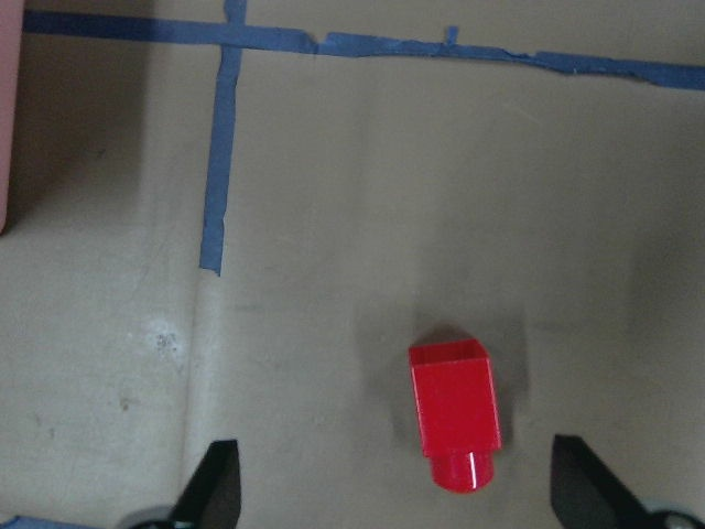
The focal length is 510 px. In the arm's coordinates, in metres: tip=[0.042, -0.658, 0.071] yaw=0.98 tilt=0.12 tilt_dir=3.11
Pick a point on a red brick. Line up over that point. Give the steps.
Red brick: at (454, 413)
Going straight down, the gripper lands at: (392, 390)
Gap right in the image ≈ 0.024 m
Gap up in the image ≈ -0.001 m
Image right, in the arm's axes = (cos(yaw), sin(yaw)) = (cos(0.98), sin(0.98)) = (0.557, 0.830)
Image up, in the arm's axes = (-sin(yaw), cos(yaw)) = (-0.830, 0.557)
Move = gap right × image right + gap up × image up = 0.024 × (0.557, 0.830) + (-0.001) × (-0.830, 0.557) = (0.014, 0.019) m
Target = tip + move = (0.042, -0.658) + (0.014, 0.019) = (0.056, -0.639) m
Distance to move = √(0.014² + 0.019²) = 0.024 m
Lined up already (within 0.02 m)? 0.024 ≥ 0.02, so no
